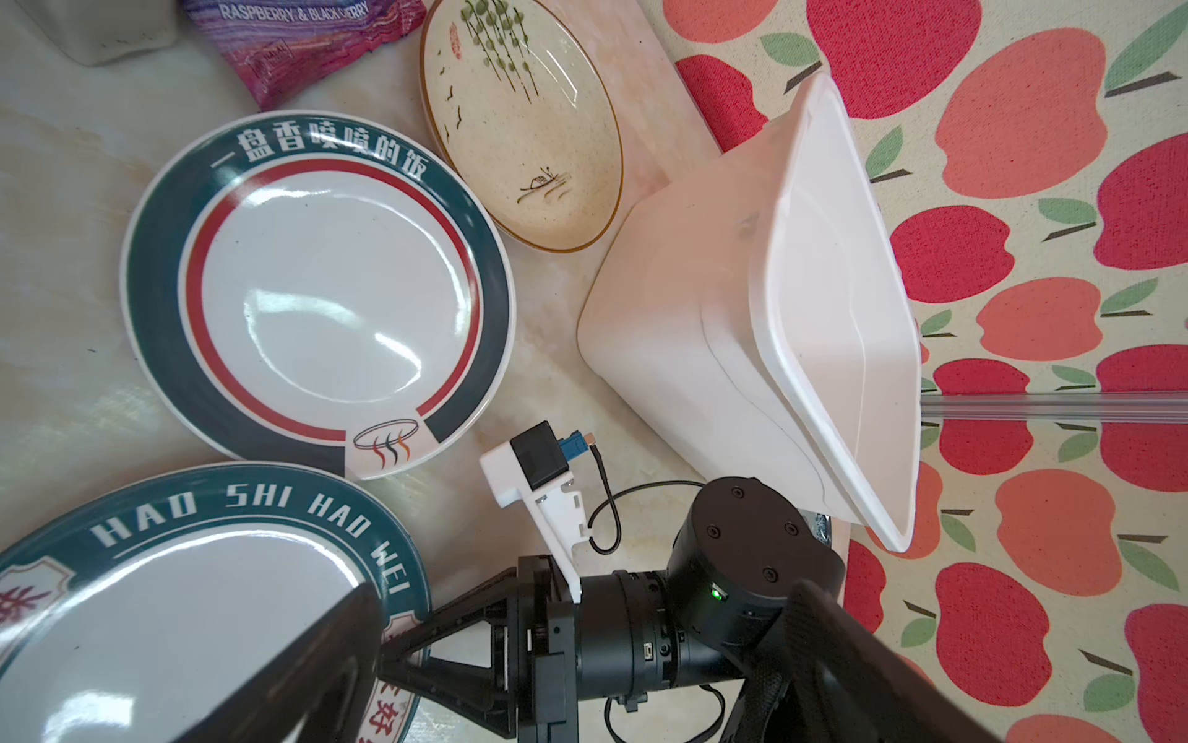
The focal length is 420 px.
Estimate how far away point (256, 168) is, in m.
0.205
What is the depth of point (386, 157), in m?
0.240
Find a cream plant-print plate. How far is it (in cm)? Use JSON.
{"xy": [517, 104], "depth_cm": 32.2}
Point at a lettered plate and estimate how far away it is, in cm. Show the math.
Location: (315, 274)
Edges: (287, 461), (350, 117)
Apparent size = √((350 − 287)² + (461 − 117)²) = 350 px
Actual size ≈ 17.1 cm
Distance from the camera = focal length × actual size ÷ apparent size = 420 × 17.1 ÷ 350 = 20.5 cm
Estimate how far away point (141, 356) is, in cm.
17.0
